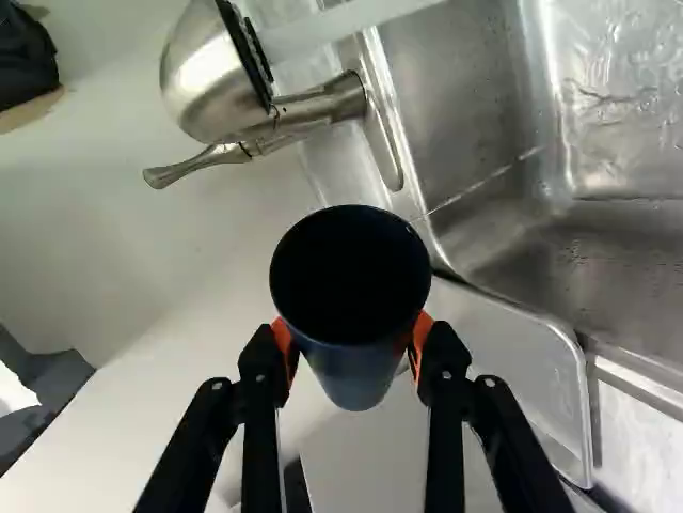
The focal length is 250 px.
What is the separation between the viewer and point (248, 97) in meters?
0.114

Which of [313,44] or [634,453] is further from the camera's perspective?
[634,453]

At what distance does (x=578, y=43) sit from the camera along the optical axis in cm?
27.4

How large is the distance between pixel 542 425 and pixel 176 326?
1.791 feet

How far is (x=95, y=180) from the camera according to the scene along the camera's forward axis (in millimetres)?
337

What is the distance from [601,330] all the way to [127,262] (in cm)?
56.2

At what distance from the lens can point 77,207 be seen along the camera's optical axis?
33.7cm

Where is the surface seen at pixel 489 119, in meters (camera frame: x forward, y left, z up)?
(0.328, -0.179, 0.190)

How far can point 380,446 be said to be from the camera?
1.333ft

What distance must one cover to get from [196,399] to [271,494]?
0.056m

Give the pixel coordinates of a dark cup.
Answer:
(354, 373)

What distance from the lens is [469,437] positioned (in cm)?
37.0

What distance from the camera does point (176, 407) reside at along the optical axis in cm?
43.8

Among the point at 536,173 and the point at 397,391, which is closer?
the point at 536,173

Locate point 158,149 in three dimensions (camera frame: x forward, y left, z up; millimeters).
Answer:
(353, 270, 163)

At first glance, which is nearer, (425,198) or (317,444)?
(425,198)

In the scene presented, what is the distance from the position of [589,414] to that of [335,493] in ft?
1.118

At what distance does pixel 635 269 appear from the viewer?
0.242m
